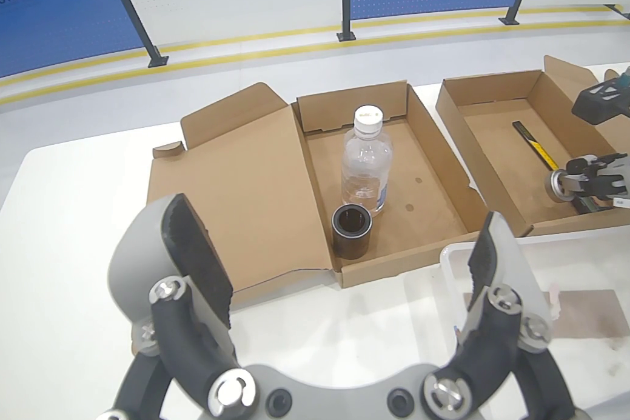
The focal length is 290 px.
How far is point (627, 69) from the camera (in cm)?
30.5
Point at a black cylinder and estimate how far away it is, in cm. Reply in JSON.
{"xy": [350, 231], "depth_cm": 39.0}
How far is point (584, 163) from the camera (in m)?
0.372
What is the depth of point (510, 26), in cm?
239.7
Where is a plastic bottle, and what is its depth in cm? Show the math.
Location: (366, 161)
Endpoints: (342, 157), (391, 163)
Size in pixels = sqrt((391 - 342)^2 + (163 - 157)^2) = 49 px
Actual size ≈ 5.9 cm
Distance = focal length * actual size / size in pixels = 290 * 5.9 / 49 = 34.9 cm
